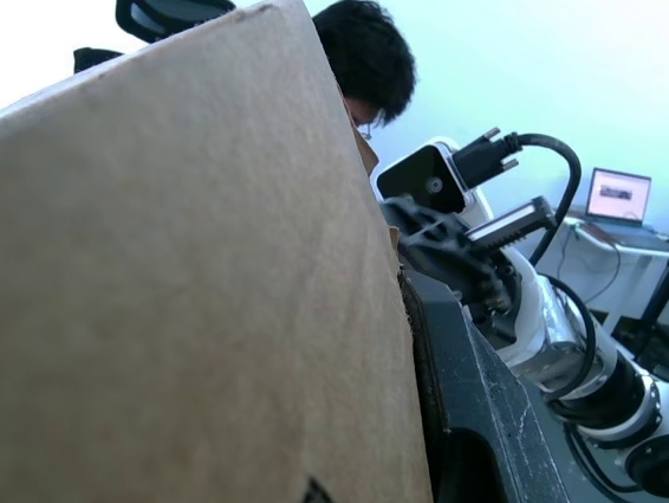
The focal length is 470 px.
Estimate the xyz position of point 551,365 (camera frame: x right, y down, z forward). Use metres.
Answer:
(0.132, 0.069, 0.276)

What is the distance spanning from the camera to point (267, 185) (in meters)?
0.064

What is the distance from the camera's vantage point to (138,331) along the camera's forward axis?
42mm

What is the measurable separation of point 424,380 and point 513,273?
6.89 inches

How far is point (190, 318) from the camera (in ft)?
0.153

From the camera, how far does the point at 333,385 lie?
59 mm

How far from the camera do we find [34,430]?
3.5cm

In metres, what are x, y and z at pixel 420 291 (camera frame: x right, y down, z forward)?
(0.015, 0.007, 0.079)

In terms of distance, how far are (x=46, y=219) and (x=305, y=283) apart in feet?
0.105

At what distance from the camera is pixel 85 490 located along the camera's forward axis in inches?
1.41

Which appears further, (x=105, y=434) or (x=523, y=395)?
(x=523, y=395)

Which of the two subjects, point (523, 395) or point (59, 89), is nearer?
point (59, 89)

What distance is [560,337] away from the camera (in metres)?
0.261

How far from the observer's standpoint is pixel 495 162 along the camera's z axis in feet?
0.757

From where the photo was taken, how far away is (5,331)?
0.115 ft

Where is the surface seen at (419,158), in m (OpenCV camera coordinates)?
(0.044, -0.049, 0.241)

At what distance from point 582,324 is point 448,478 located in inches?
10.53

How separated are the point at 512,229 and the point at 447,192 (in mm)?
45

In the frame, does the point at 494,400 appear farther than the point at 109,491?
Yes

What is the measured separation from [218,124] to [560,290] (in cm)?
28.2
